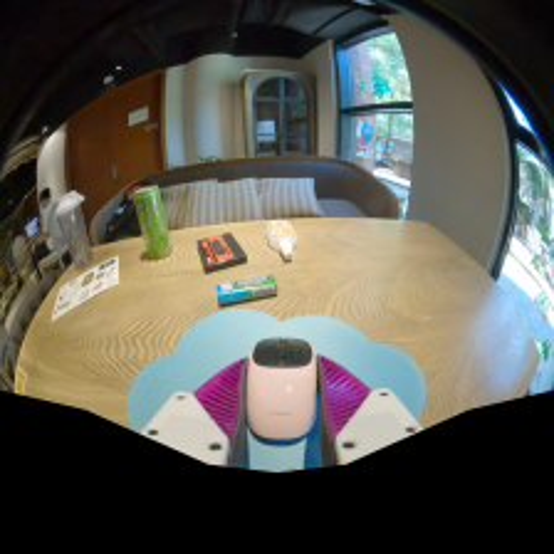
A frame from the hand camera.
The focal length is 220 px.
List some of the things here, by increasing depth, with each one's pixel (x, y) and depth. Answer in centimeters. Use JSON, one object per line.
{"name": "blue cloud-shaped placemat", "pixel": [218, 340], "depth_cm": 24.1}
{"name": "green can", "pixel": [149, 206], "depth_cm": 34.8}
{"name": "black and orange box", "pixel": [221, 251], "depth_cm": 39.1}
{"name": "small white bottle", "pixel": [280, 233], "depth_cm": 42.9}
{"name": "striped cushion", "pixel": [233, 201], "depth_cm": 111.0}
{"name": "striped cushion", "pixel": [280, 196], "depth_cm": 113.7}
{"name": "striped cushion", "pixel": [176, 196], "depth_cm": 119.6}
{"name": "gray sofa", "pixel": [345, 189], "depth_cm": 130.7}
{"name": "arched glass cabinet", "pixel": [278, 105], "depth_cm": 187.7}

